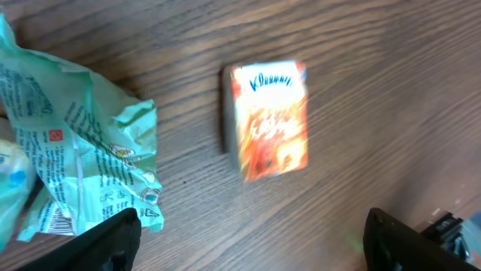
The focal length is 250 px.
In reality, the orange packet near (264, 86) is 58 mm wide.
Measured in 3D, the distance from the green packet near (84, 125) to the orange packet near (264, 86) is 100 mm.
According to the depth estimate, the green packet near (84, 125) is 106 mm from the camera.
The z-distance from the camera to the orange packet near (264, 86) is 154 mm.
